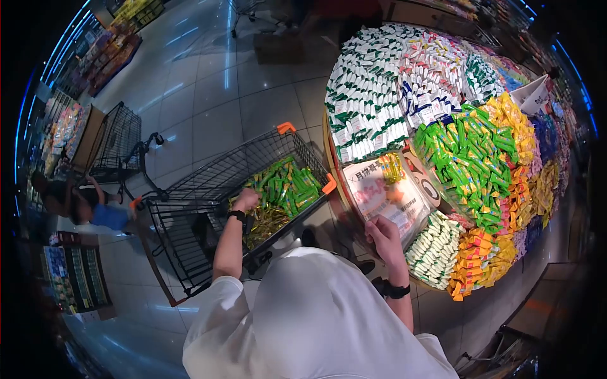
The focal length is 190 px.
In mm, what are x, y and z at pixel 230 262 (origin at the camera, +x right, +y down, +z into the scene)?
(-190, 183, 428)

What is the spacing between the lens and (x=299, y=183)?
1.060 metres

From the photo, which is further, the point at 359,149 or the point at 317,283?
the point at 359,149

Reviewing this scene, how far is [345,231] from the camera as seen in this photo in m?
1.469

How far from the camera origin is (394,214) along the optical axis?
2.409ft

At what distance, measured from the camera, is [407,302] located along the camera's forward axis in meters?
0.382

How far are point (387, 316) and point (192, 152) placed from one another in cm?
191.0

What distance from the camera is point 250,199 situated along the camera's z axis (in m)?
0.659

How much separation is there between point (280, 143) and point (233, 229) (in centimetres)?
58.3

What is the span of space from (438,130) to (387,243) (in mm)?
468

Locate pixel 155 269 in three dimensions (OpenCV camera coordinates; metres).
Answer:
(-0.592, 0.319, 0.535)

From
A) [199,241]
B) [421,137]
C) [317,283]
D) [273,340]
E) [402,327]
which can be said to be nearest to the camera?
[273,340]

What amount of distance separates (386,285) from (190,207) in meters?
1.627

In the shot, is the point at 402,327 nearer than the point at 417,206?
Yes

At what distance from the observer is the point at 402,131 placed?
25.54 inches

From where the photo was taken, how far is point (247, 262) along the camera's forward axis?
1308 millimetres

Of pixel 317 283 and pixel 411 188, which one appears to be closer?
pixel 317 283

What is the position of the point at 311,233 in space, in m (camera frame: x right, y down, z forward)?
(0.032, 0.347, 1.458)

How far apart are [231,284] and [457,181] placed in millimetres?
727

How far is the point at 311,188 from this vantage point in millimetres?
1050

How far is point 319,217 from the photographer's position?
1.533 m

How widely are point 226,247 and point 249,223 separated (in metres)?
0.170

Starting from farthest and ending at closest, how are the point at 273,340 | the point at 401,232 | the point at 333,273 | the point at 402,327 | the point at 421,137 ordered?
the point at 401,232
the point at 421,137
the point at 333,273
the point at 402,327
the point at 273,340
